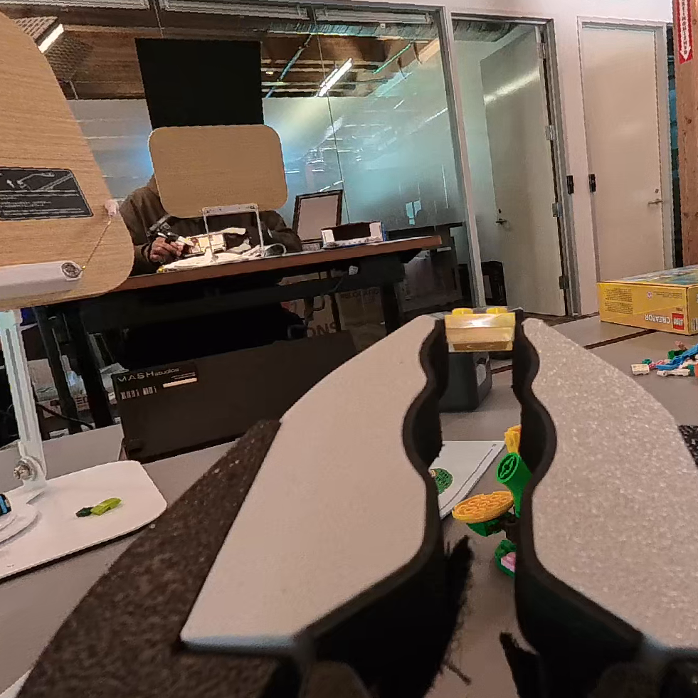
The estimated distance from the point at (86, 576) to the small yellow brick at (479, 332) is 31 cm.
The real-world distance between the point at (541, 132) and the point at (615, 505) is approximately 519 cm.
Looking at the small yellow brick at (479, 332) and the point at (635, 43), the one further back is the point at (635, 43).
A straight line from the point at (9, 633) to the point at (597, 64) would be 541 cm long.
